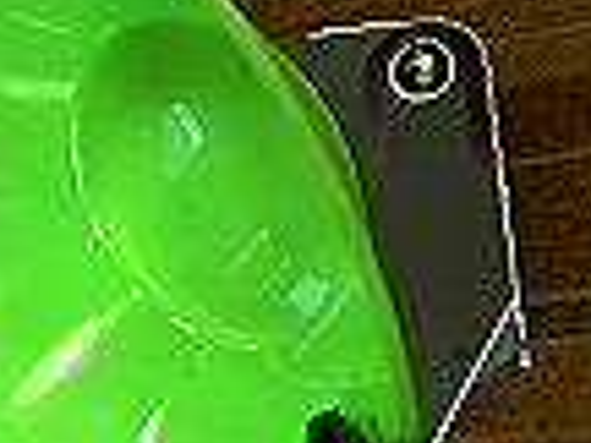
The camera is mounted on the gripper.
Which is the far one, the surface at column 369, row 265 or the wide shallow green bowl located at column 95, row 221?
The wide shallow green bowl located at column 95, row 221
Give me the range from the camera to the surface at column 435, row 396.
Approx. 0.40m
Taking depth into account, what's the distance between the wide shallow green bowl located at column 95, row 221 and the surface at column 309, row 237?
Approx. 0.08m
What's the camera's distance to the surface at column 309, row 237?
Approx. 0.16m
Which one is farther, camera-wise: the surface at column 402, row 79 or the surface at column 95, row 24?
The surface at column 402, row 79
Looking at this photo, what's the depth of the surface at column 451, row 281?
Approx. 0.41m
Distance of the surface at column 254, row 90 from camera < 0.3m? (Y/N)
Y
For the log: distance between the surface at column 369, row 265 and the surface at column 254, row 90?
Approx. 0.08m
